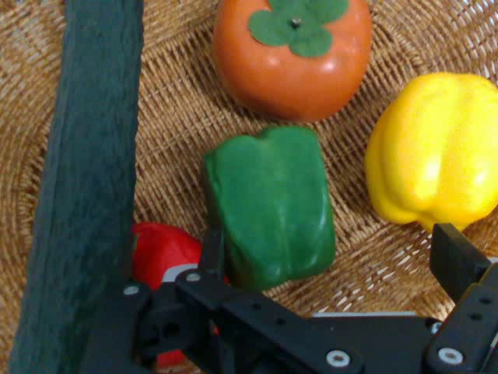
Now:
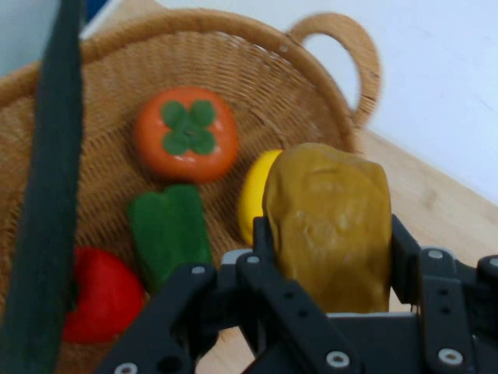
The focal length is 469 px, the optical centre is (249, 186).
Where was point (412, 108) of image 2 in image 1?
out of view
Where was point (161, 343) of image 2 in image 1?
on the gripper
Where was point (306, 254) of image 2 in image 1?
out of view
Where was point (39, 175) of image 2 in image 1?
[73, 101]
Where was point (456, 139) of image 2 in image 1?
out of view
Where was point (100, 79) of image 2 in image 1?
out of view
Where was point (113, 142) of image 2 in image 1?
[175, 64]
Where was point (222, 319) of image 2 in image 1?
on the gripper
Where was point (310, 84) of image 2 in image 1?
out of view
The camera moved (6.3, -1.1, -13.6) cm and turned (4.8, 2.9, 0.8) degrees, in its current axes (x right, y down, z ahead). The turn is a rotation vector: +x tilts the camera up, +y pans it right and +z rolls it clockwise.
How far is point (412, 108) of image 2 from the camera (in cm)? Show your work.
In image 1: out of view, so can't triangulate
Depth ~ 50.5 cm
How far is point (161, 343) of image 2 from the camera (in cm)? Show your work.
In image 1: it moves with the camera, so can't triangulate
Depth ~ 10.6 cm
